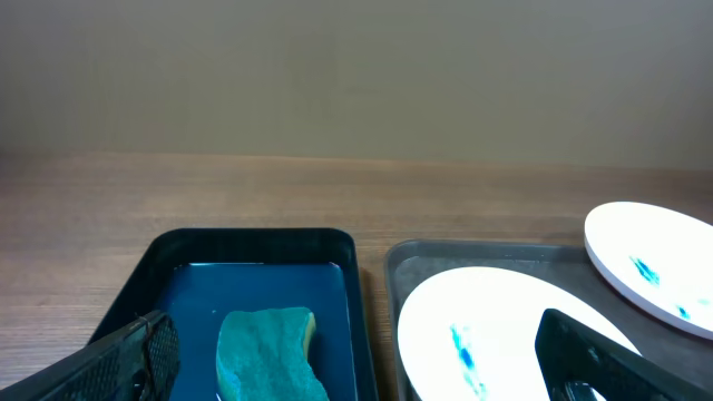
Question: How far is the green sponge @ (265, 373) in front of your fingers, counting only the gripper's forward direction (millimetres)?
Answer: 87 millimetres.

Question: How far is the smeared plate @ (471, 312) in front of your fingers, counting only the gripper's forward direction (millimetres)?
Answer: 177 millimetres.

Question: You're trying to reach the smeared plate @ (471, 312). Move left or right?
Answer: Right.

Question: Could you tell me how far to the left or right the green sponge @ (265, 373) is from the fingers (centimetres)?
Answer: 5.8 centimetres to the left.

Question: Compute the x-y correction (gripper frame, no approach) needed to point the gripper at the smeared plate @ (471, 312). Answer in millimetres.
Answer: 103 millimetres to the right / 160 millimetres down.

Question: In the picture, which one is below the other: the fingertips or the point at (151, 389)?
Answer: The point at (151, 389).

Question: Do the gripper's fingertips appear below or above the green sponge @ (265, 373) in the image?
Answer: Above.

